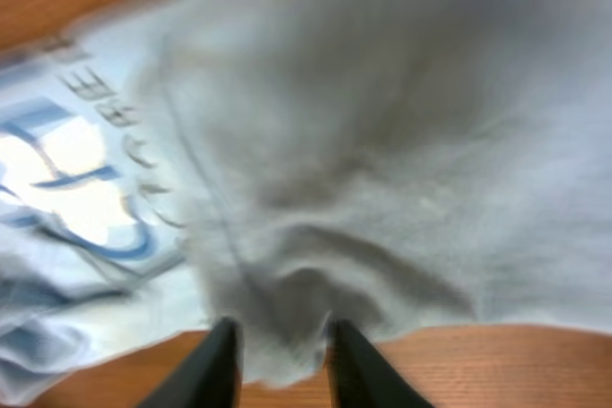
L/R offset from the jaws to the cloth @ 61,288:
Left by 14.2 centimeters.
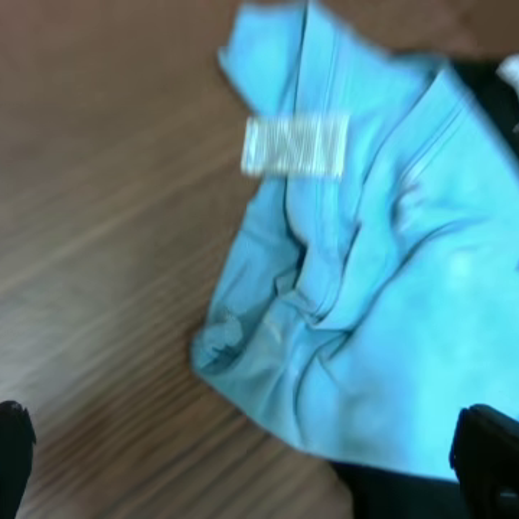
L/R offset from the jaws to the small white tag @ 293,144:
Right by 2.2 centimeters.
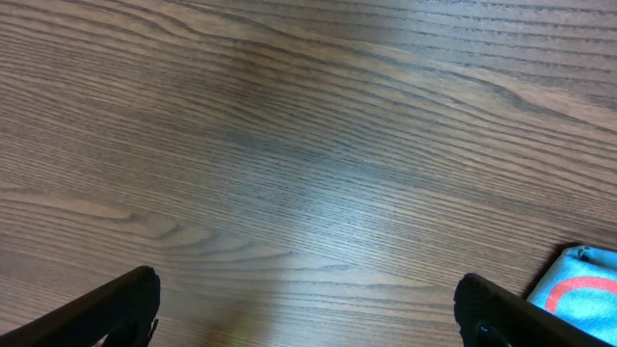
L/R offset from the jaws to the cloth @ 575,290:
Right by 19.8 centimeters.
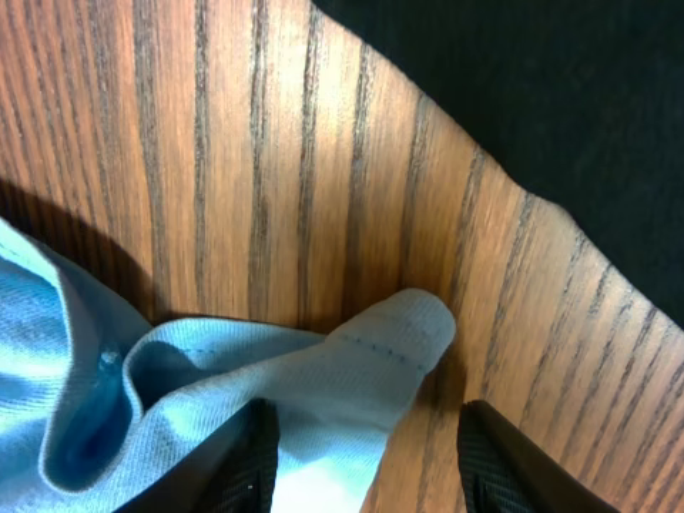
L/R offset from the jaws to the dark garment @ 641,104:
Right by 4.2 centimeters.
